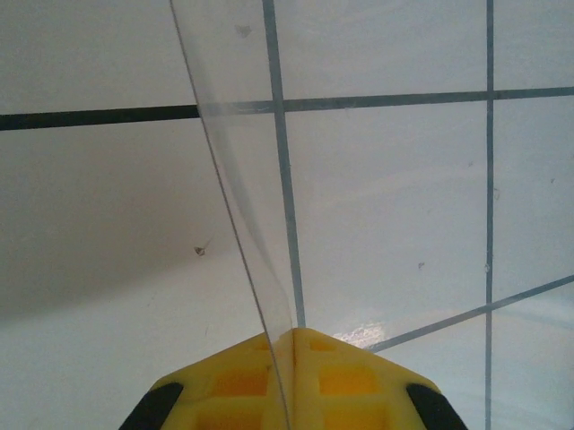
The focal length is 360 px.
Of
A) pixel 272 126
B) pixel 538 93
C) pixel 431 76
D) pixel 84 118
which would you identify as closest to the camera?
pixel 84 118

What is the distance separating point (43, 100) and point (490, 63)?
16.7 centimetres

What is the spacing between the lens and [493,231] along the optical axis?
0.544 ft

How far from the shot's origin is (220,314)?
12.1 centimetres

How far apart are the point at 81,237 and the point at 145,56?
0.183ft

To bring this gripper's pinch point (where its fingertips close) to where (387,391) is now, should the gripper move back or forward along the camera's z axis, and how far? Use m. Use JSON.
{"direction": "back", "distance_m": 0.032}

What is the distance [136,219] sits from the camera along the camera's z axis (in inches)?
4.22

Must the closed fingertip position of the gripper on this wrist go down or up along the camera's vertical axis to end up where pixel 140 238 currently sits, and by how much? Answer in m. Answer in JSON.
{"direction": "up", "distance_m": 0.028}

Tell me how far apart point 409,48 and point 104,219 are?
12.4 centimetres

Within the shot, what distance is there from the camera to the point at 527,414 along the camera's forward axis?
0.639 ft

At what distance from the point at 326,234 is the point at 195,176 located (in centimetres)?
5.2

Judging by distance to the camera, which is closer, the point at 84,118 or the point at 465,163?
the point at 84,118

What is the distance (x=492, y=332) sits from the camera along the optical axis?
17.5cm

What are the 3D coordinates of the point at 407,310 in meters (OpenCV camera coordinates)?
(0.053, 0.040, 0.152)

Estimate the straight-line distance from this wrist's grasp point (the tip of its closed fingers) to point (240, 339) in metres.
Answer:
0.037

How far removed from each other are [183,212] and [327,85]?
6.6 cm

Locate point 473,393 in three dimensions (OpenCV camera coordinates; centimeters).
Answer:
(9.5, 8.9, 17.6)

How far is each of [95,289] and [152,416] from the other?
2.48 inches

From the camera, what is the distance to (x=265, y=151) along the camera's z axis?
119 millimetres

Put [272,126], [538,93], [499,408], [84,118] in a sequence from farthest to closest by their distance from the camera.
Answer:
1. [499,408]
2. [538,93]
3. [272,126]
4. [84,118]

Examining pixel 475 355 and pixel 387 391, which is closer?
pixel 387 391

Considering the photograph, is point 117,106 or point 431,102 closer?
point 117,106

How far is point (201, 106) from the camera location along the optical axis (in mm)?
109

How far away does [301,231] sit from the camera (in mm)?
128

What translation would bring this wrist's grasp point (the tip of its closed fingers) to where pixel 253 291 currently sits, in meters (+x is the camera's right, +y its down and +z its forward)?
(-0.013, -0.008, 0.031)

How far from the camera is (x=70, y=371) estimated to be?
0.348 ft

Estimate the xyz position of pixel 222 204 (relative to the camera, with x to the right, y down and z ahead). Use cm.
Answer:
(-2.0, -0.4, 11.7)
